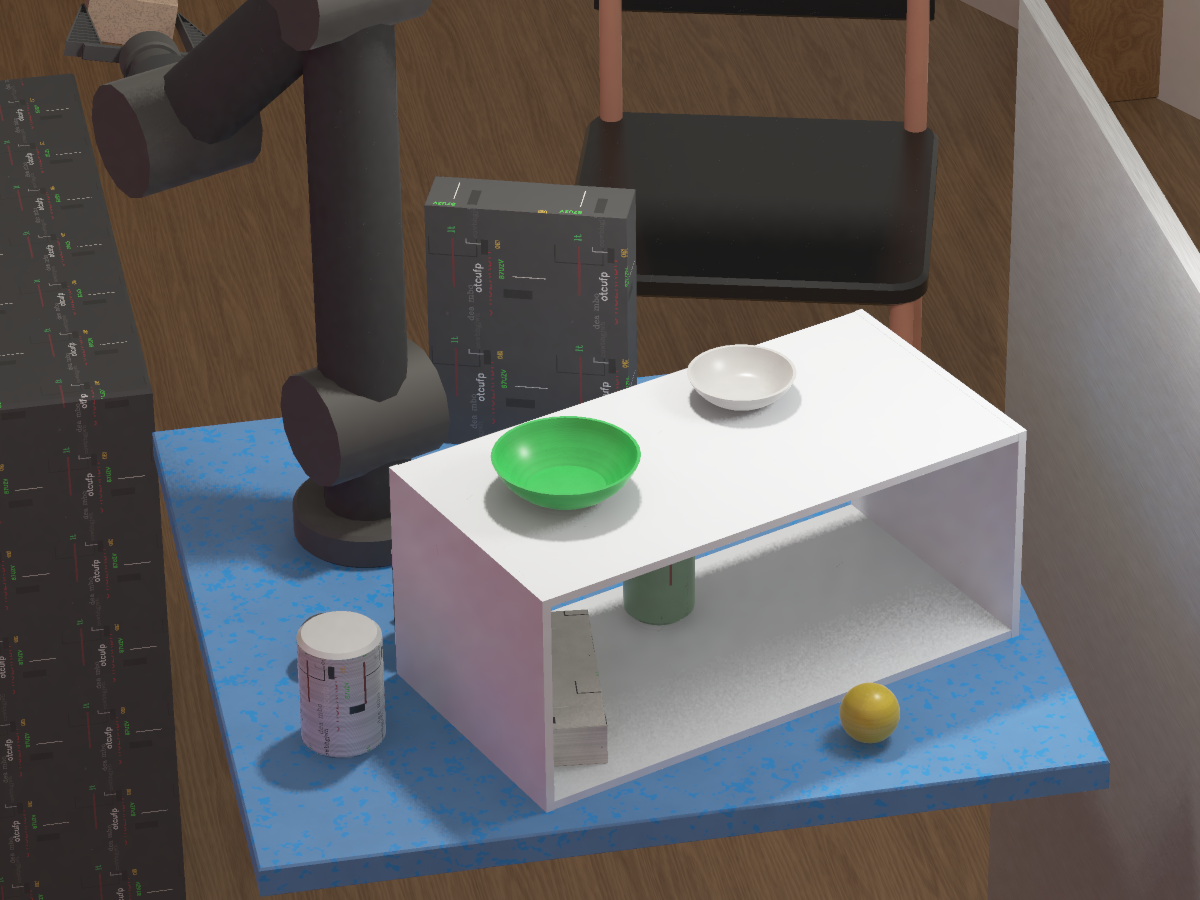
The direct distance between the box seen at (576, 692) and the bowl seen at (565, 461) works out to 0.7 feet.
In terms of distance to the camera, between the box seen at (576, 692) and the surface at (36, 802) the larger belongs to the surface at (36, 802).
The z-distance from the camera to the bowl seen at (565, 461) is 14.6 feet.
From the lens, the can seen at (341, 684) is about 14.5 feet away.
